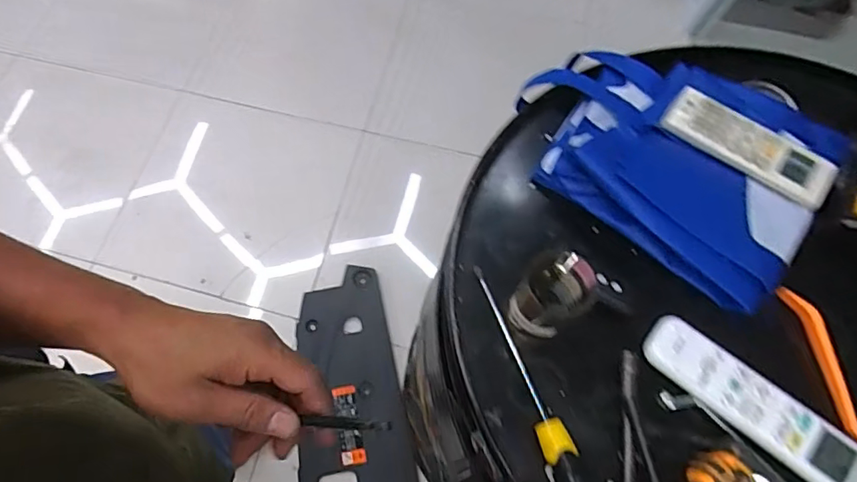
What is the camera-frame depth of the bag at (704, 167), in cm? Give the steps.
Opposite edges: (527, 80), (804, 239)
Actual span parallel to the image plane ≈ 31.8 cm
Span in the image = √((804 - 527)² + (239 - 80)²) = 319 px
Focal length ≈ 530 px
Depth = focal length · actual span / span in the image = 530 · 31.8 / 319 = 52.8 cm
